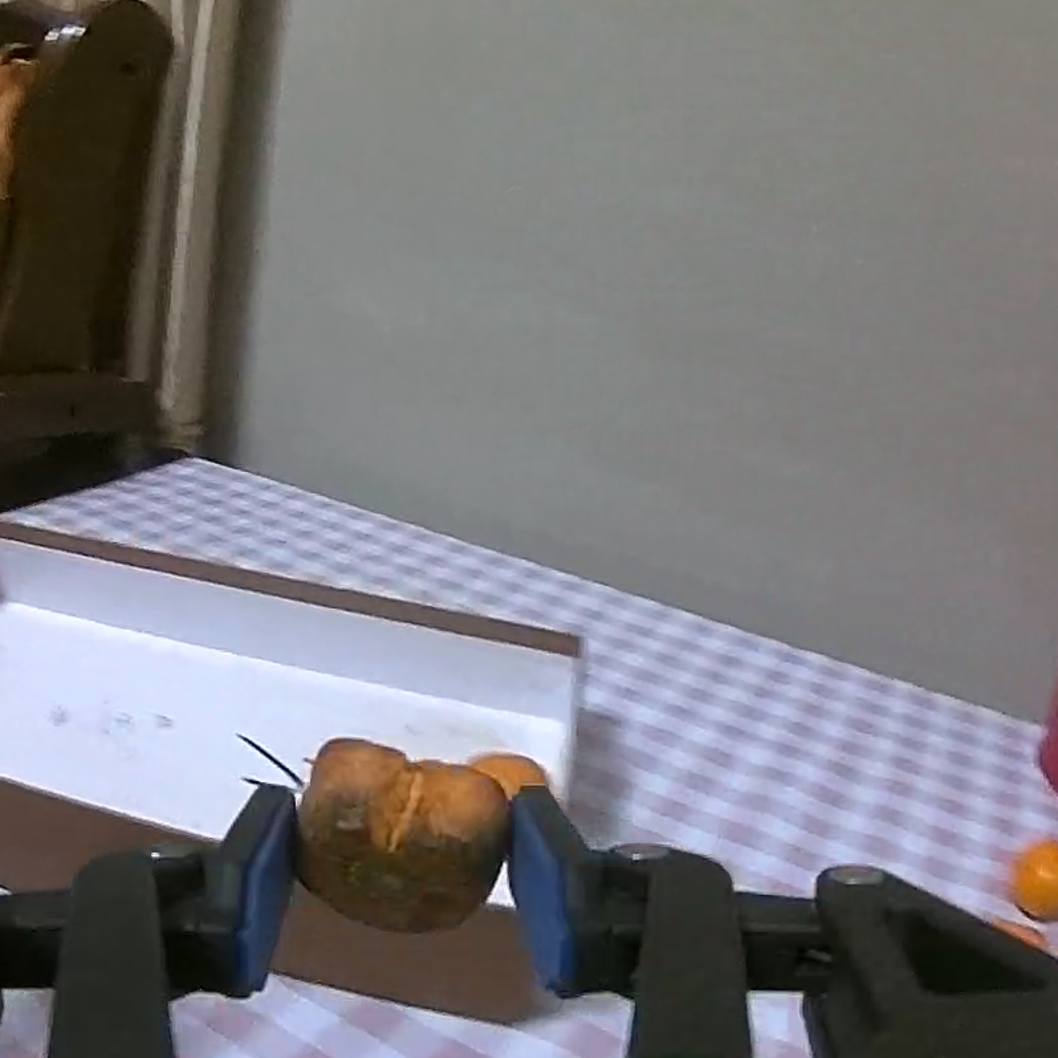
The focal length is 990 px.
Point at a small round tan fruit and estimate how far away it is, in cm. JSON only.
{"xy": [401, 857], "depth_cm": 13.2}
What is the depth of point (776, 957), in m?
0.087
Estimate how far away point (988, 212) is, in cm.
49.9
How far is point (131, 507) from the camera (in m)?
0.700
